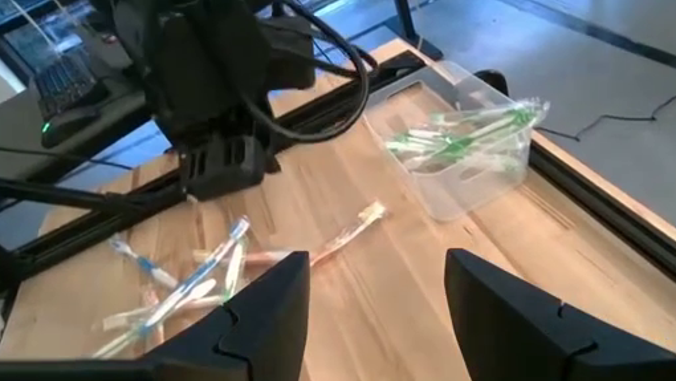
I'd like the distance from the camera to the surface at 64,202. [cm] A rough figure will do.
64 cm
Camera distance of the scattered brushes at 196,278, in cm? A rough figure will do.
52 cm
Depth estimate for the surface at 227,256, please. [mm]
556 mm
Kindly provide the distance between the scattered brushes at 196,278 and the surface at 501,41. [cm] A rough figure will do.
231 cm
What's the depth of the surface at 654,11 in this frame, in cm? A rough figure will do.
205 cm
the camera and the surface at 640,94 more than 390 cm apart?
No
